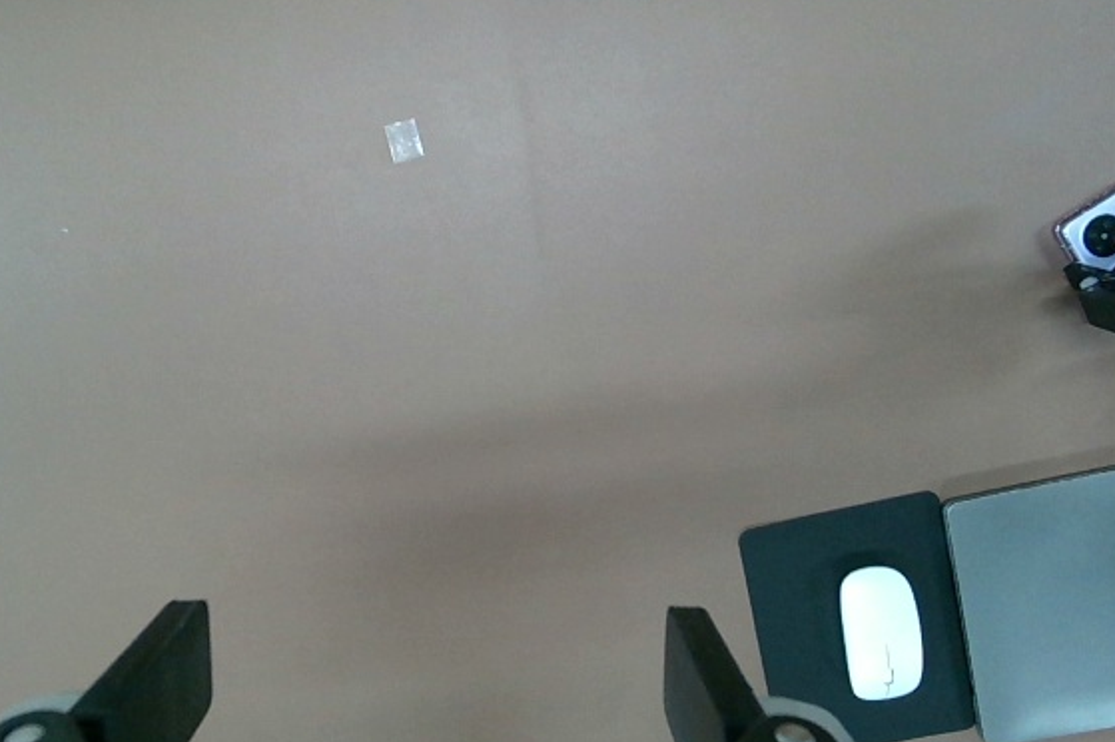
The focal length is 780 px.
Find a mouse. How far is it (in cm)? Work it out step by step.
Position in the image: (882, 631)
Edge pixels: (874, 568), (889, 699)
Size in the image = sqrt((889 - 874)^2 + (699 - 568)^2) = 132 px
Actual size: about 11.1 cm
Depth = focal length * actual size / size in the image = 780 * 11.1 / 132 = 65.6 cm
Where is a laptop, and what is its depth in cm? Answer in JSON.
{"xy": [1042, 601], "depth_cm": 61.6}
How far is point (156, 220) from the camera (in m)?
0.610
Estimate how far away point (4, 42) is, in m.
0.598
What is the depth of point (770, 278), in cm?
60.2
